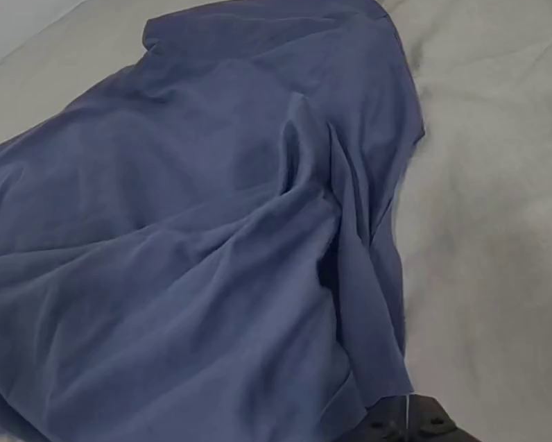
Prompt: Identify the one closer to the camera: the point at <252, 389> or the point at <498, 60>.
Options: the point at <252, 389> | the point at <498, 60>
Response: the point at <252, 389>

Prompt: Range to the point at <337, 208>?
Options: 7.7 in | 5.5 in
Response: 7.7 in

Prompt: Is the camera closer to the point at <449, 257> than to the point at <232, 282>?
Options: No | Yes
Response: Yes

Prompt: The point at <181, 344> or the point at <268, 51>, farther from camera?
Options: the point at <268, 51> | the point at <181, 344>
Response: the point at <268, 51>

